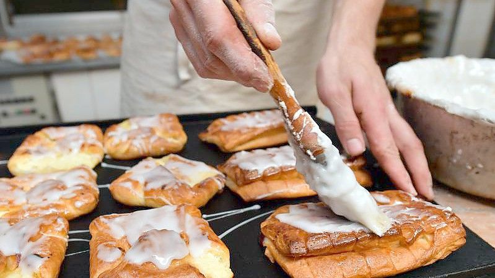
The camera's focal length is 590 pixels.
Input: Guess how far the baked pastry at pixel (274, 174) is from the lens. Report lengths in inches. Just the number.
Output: 18.8
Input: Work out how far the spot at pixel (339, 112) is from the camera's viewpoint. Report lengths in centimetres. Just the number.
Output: 47.0
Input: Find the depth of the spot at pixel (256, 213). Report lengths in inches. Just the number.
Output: 17.9
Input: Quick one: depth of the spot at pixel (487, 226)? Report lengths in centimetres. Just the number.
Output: 44.7
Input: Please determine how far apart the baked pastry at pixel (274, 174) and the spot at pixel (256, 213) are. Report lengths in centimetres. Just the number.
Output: 4.1
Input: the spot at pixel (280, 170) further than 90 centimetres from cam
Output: no
